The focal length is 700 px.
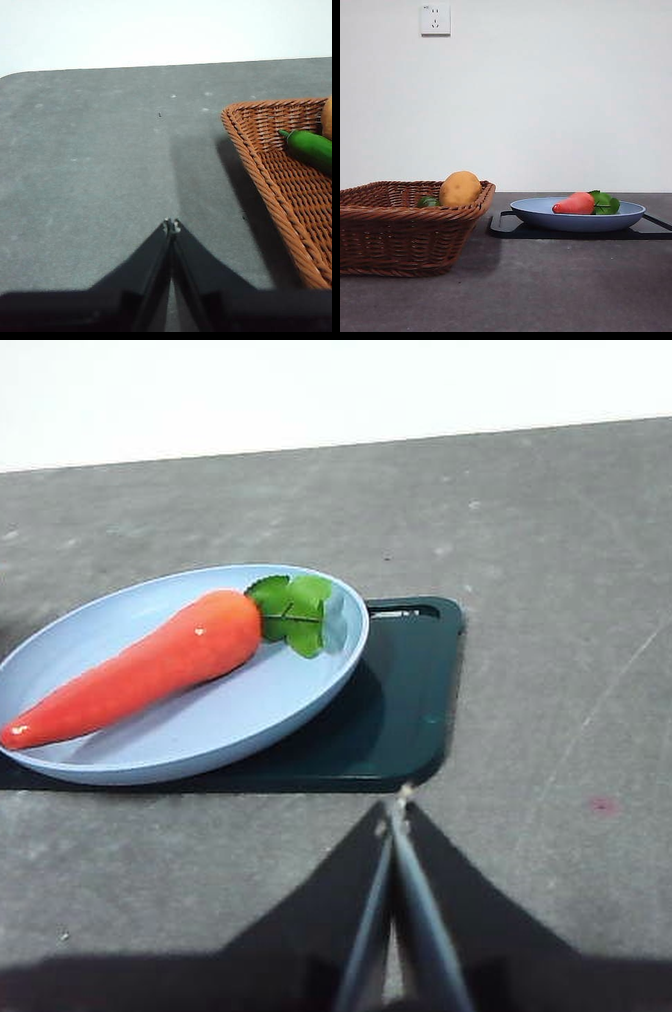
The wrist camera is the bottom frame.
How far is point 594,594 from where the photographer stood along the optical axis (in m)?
0.414

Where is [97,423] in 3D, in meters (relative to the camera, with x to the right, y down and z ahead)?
(-0.258, -0.275, 0.799)

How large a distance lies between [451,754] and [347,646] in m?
0.086

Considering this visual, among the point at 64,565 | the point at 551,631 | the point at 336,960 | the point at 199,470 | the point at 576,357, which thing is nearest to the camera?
the point at 336,960

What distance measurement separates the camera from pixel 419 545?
51.4 cm

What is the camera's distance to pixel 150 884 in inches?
11.37

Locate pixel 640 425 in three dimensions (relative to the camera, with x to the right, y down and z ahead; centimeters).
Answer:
(29.2, -24.1, 66.1)

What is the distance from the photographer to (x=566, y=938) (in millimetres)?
232

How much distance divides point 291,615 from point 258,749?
10.0cm

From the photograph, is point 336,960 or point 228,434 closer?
point 336,960

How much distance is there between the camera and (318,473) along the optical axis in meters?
0.694

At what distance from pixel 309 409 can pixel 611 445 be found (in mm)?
305

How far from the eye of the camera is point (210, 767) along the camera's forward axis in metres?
0.317

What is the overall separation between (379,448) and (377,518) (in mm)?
190

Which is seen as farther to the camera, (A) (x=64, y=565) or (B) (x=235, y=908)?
(A) (x=64, y=565)

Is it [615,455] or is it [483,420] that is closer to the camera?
[615,455]

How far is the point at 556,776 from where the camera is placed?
29.4 centimetres

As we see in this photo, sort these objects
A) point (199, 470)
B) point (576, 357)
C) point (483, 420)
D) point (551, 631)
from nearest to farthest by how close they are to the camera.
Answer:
point (551, 631), point (576, 357), point (483, 420), point (199, 470)

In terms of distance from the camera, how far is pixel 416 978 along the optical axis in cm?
10.1

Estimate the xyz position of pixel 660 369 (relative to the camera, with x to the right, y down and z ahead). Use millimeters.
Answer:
(304, -289, 645)

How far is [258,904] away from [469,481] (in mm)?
446

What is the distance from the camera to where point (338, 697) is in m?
0.365

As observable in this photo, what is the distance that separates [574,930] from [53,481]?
760mm
